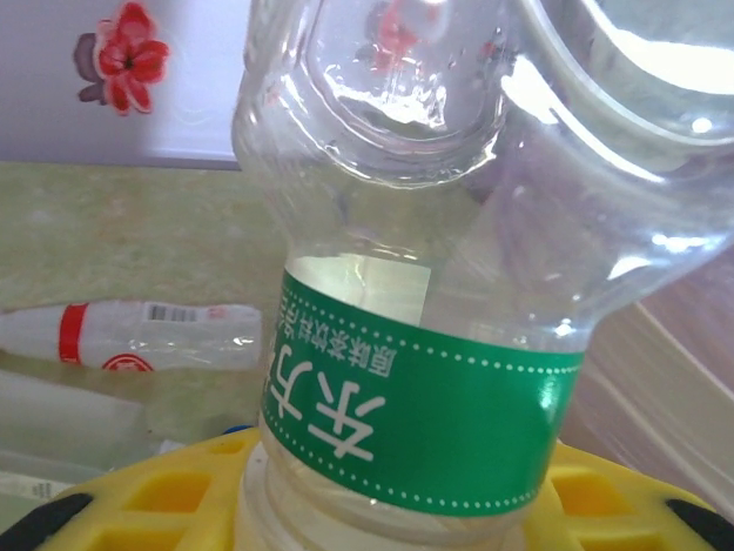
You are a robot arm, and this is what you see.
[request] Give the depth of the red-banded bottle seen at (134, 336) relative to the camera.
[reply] Approx. 13.4in.
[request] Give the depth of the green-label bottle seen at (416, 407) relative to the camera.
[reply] Approx. 2.0in.
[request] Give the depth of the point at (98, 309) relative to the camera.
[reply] Approx. 13.5in.
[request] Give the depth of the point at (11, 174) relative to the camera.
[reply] Approx. 18.0in.
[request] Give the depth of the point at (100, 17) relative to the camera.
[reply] Approx. 17.3in.
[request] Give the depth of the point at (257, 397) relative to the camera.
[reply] Approx. 15.6in.
